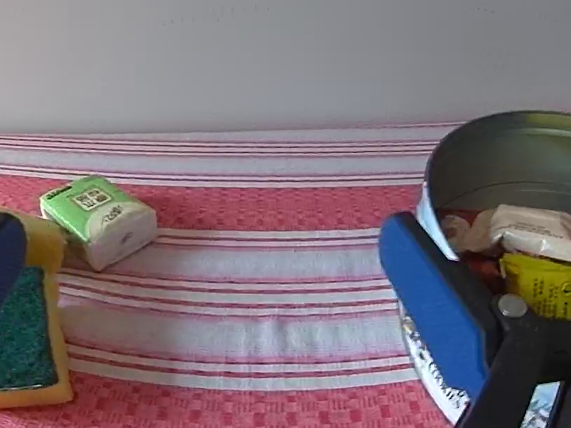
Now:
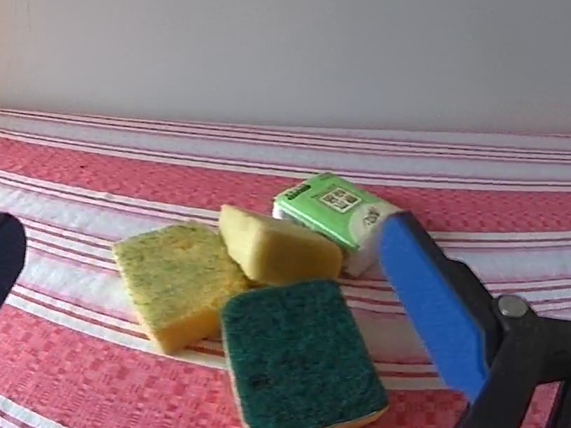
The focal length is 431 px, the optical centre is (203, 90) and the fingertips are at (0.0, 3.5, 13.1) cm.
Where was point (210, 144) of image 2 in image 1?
[26, 154]
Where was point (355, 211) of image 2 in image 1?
[99, 209]
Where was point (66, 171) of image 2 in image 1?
out of view
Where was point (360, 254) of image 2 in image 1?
[94, 249]
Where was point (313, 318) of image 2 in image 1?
[9, 297]
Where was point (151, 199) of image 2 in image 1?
out of view
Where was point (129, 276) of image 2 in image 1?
out of view
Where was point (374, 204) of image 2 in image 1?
[121, 203]
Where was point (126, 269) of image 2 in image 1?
out of view
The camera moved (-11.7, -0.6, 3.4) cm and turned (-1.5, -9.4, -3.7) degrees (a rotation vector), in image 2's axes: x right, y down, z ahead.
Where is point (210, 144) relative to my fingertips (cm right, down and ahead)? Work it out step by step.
Match in image 1: (26, 154)
Lens distortion: too large to triangulate
Depth by eye ≈ 38.2 cm
Right of the camera = (x − centre x) × depth / focal length = (210 − 203) × 38.2 / 431 = 0.6 cm
Down from the camera = (y − centre y) × depth / focal length = (144 − 90) × 38.2 / 431 = 4.8 cm
From the fingertips = (right, down, depth) − fingertips = (0.6, 4.8, 38.2) − (0.0, 3.5, 13.1) = (0.6, 1.3, 25.1) cm
Is that point where the fingertips would close? no
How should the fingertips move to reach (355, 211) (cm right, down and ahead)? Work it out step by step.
Match in image 1: (99, 209)
Lens distortion: too large to triangulate
Depth by eye ≈ 23.2 cm
Right of the camera ≈ 8.8 cm
Down from the camera ≈ 7.0 cm
From the fingertips = (right, down, depth) − fingertips = (8.8, 7.0, 23.2) − (0.0, 3.5, 13.1) = (8.8, 3.5, 10.1) cm
Is that point where the fingertips would close? no
